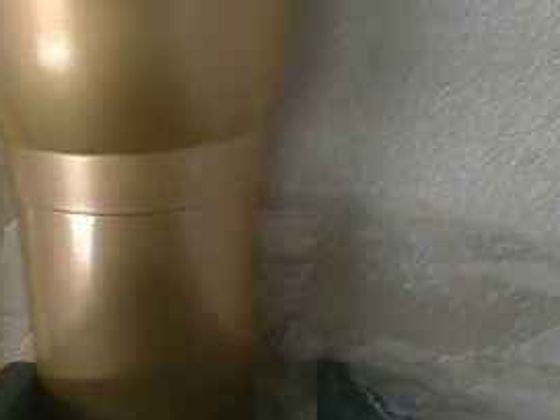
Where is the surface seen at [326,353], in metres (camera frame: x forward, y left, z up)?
(0.151, -0.007, -0.024)

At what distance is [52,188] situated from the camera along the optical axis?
0.374 feet

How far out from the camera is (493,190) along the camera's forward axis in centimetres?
13.8

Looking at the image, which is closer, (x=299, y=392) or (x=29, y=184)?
(x=29, y=184)

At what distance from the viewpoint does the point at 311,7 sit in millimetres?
139

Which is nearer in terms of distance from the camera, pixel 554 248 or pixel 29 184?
pixel 29 184

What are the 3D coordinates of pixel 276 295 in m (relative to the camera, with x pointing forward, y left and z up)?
(0.152, 0.001, -0.015)

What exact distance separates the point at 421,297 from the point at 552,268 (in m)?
0.020

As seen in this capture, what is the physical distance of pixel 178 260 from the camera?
11.7cm

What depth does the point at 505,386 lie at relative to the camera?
0.472ft

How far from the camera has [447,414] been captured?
148mm

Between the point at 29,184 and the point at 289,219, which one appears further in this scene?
the point at 289,219

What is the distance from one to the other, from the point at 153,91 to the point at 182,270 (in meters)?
0.025

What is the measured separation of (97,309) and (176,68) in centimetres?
3.5

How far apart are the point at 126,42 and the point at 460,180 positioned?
0.193 ft

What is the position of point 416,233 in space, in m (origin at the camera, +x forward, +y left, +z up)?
(0.142, -0.021, -0.004)

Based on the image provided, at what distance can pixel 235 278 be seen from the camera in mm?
124

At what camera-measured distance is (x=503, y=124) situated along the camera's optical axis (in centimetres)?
13.5

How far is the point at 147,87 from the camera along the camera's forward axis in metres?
0.106

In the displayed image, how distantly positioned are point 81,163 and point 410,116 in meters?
0.053

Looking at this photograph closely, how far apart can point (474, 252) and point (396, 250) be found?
0.012m
